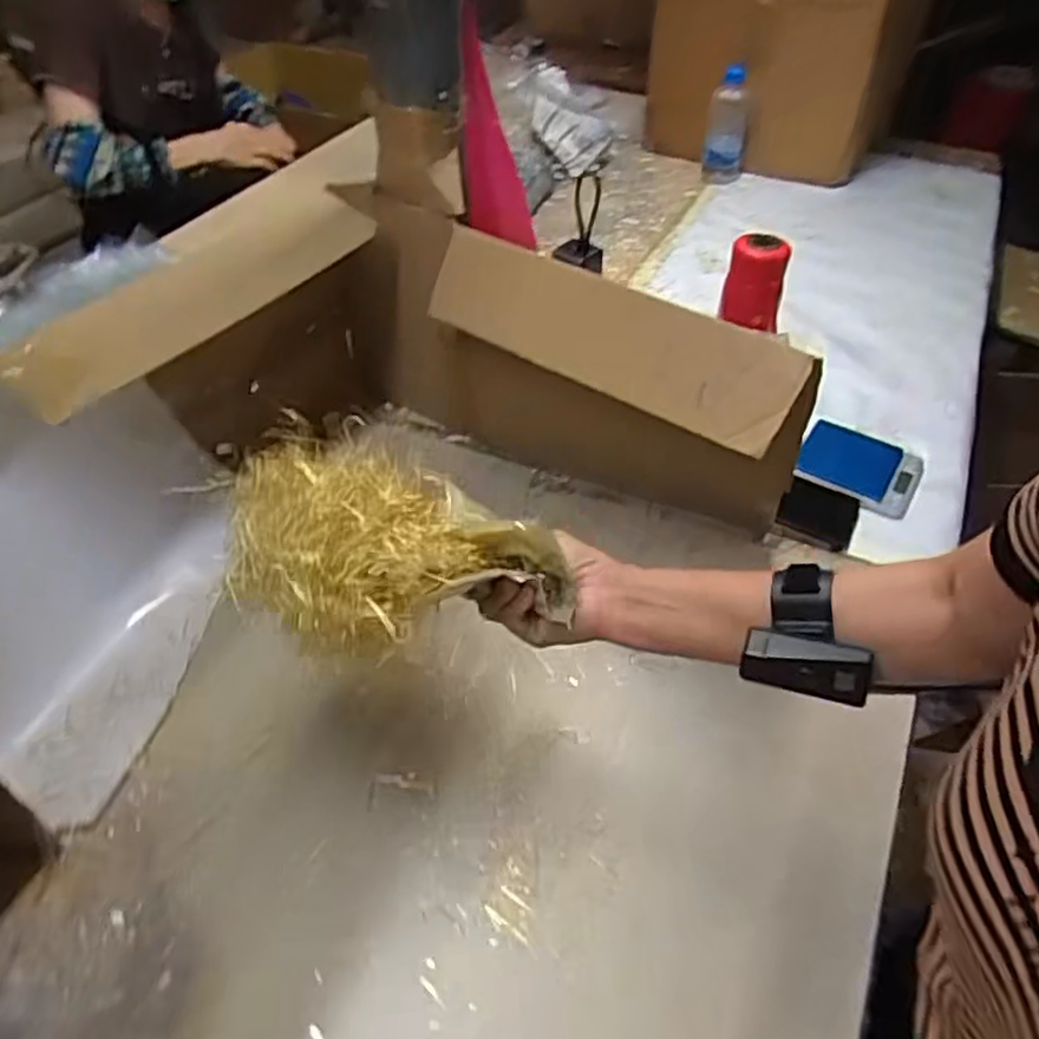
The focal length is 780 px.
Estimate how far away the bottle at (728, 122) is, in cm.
144.8
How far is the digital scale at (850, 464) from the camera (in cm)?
88.4
